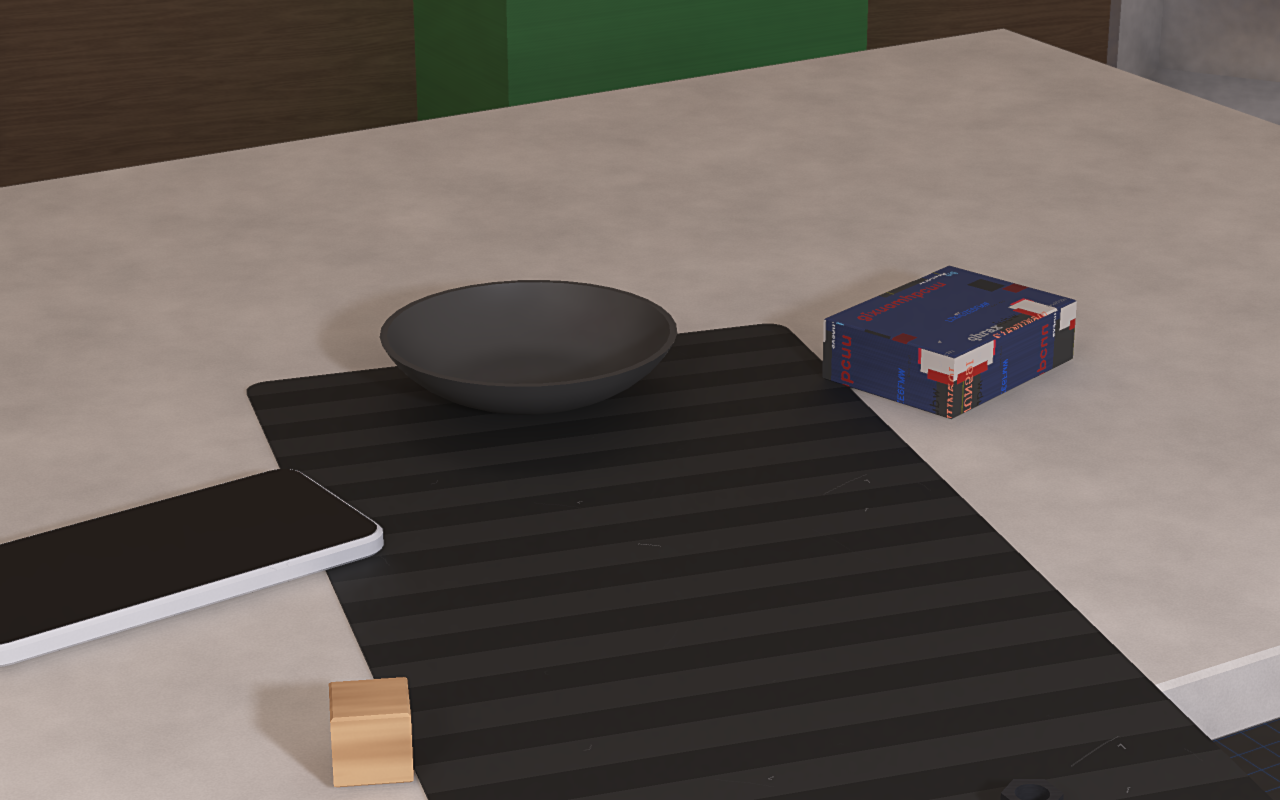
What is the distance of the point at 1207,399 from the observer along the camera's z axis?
3.471 ft

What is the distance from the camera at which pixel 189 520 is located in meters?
0.931

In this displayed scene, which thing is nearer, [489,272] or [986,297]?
[986,297]

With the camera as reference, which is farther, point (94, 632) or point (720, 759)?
point (94, 632)

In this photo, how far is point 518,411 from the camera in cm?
102.2

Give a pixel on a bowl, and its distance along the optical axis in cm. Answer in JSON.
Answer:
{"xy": [528, 344], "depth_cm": 110.0}

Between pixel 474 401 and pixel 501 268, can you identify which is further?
pixel 501 268

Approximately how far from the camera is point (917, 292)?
1.094 metres

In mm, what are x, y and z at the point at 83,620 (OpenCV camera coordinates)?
(-187, 74, 858)

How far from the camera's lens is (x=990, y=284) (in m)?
1.103

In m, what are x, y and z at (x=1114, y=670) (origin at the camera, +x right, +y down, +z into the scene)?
(0.156, 0.089, 0.841)

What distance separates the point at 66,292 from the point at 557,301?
0.789 feet

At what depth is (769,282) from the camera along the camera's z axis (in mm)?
1191

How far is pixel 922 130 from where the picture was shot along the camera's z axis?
1419 millimetres

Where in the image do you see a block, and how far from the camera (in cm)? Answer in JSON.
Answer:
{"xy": [371, 732], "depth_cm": 76.7}

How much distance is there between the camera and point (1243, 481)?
0.982 m

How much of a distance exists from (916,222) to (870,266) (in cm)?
7.1

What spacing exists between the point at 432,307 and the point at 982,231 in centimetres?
30.8

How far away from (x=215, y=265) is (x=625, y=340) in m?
0.237
